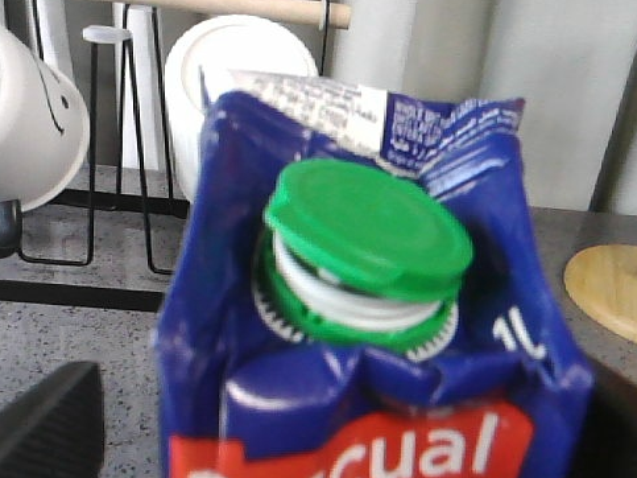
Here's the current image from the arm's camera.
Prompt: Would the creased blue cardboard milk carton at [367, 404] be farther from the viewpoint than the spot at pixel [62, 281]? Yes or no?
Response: No.

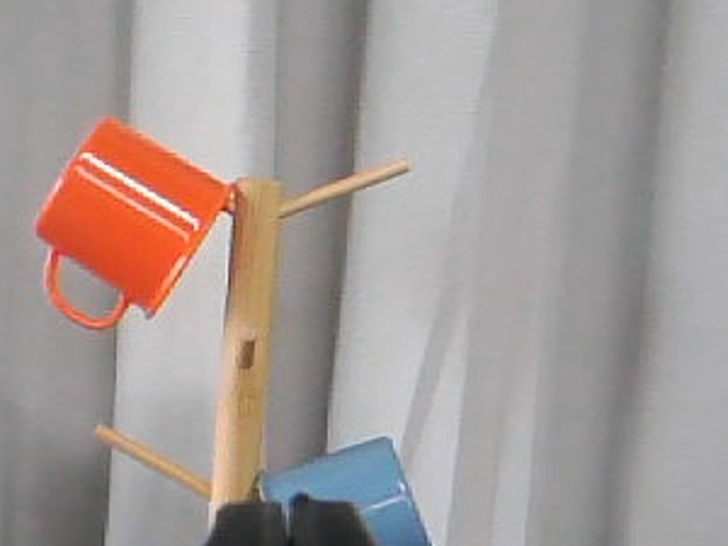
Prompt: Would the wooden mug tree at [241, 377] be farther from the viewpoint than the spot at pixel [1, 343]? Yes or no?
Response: No.

